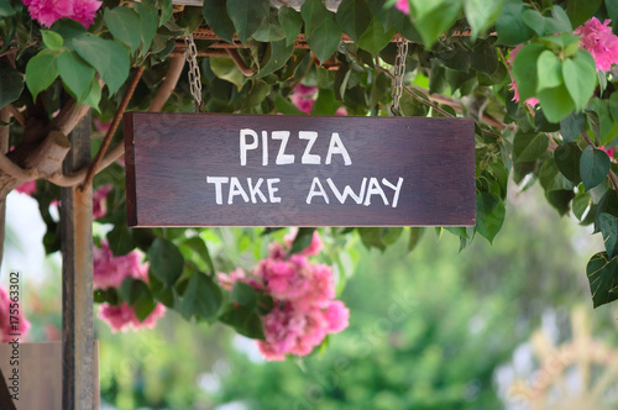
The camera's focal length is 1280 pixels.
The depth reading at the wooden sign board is 2.12 m.
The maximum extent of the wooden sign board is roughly 0.57 m.
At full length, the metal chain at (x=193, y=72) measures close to 0.13 m.
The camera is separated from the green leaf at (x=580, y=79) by 1.66 m.
